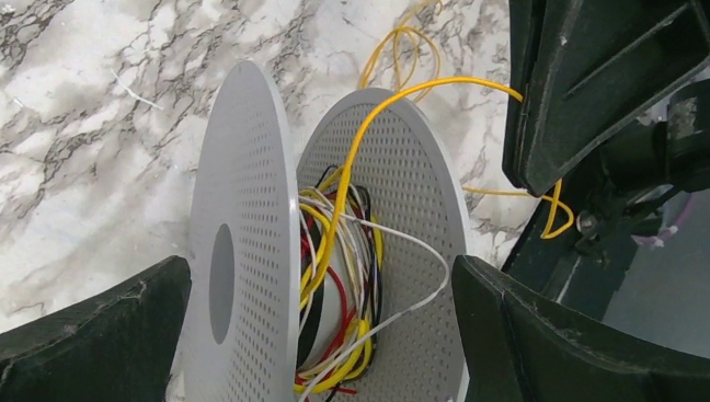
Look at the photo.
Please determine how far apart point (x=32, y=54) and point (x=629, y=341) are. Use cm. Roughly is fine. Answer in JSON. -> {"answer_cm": 34}
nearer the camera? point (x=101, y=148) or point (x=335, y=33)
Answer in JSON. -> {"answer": "point (x=101, y=148)"}
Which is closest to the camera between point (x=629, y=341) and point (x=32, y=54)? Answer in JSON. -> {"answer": "point (x=629, y=341)"}
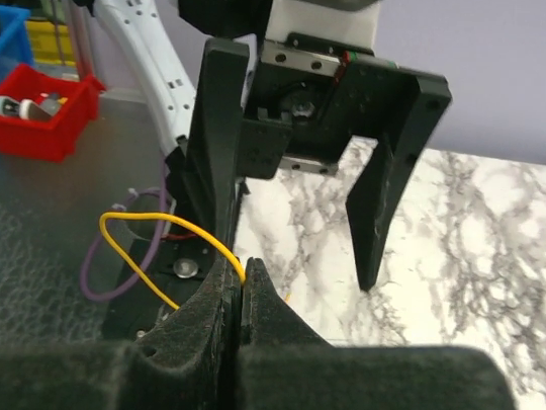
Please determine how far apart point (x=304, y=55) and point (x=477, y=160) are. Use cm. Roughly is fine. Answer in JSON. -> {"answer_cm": 65}
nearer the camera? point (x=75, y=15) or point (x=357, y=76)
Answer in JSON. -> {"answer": "point (x=357, y=76)"}
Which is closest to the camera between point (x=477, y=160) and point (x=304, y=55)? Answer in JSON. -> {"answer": "point (x=304, y=55)"}
